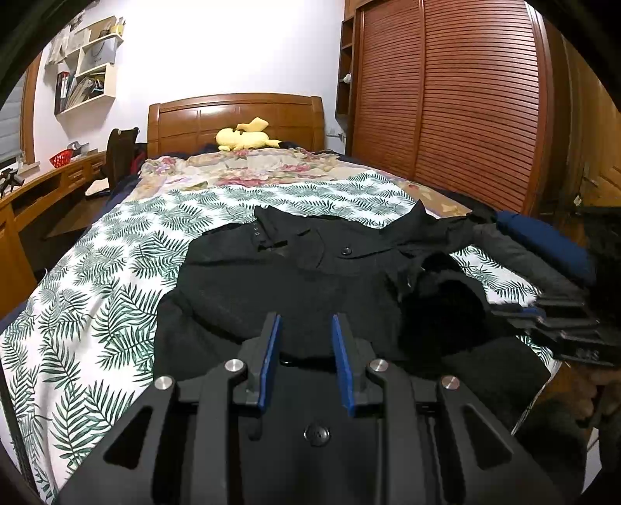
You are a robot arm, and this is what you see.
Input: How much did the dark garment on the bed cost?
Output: I can't tell its price from the photo.
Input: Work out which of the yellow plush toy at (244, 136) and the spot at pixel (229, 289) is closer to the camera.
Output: the spot at pixel (229, 289)
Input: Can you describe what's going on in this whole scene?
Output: This is a bedroom with a wooden bed covered by a leaf-patterned sheet, and a dark garment is spread out on it in front of a gripper. Another black gripper is visible at the right edge, with part of a hand near it. Around the bed are a wooden desk, wall shelves and a large slatted wardrobe.
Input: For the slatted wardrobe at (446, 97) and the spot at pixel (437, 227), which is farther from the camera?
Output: the slatted wardrobe at (446, 97)
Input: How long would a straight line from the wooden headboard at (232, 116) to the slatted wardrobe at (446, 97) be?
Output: 1.480 meters
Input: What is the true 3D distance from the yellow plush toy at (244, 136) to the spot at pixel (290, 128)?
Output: 0.433 meters
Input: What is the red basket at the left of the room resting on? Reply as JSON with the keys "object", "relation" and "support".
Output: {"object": "red basket", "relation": "on", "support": "wooden desk"}
